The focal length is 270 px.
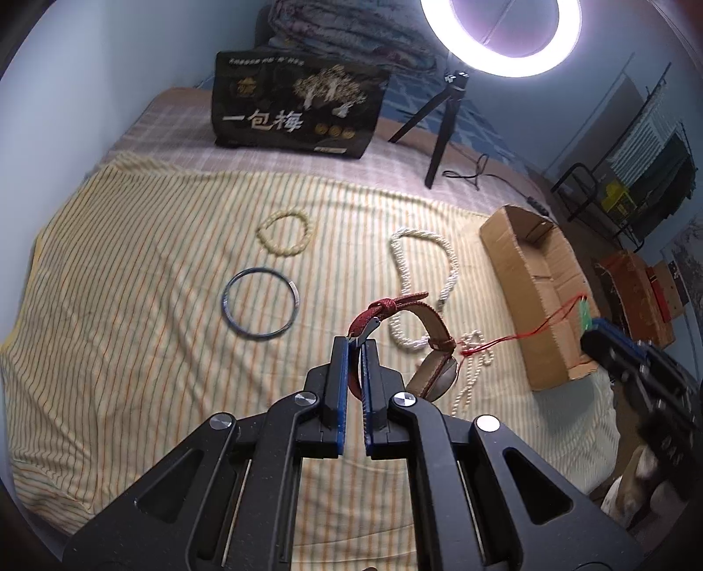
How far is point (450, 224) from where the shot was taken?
0.368 m

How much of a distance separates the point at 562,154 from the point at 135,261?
100.30 inches

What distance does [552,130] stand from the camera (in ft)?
4.595

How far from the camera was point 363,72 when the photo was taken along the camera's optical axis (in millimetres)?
282

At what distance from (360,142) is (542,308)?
334mm

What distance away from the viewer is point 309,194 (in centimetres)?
31.9

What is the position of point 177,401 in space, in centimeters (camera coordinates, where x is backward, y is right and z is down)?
(-16.8, -14.1, 10.0)

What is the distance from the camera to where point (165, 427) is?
0.503 ft

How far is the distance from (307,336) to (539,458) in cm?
20.7

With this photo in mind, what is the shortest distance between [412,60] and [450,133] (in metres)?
0.802

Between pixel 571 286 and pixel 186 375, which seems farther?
pixel 571 286

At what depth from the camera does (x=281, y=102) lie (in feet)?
0.984

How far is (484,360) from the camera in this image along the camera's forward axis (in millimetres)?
267

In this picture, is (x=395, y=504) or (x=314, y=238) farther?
(x=314, y=238)

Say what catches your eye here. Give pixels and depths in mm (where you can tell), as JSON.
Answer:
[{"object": "red cord", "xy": [519, 336]}, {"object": "open cardboard box", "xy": [549, 281], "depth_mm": 383}, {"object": "wristwatch", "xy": [433, 374], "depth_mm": 130}, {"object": "cable", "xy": [474, 178]}, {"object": "black printed bag", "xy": [299, 110], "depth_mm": 315}, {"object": "black tripod", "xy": [448, 119], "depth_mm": 354}]

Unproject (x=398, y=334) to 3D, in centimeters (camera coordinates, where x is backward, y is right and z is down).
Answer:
(-25.5, 4.5, 5.5)

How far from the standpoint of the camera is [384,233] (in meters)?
0.324

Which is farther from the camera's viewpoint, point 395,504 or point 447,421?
point 395,504
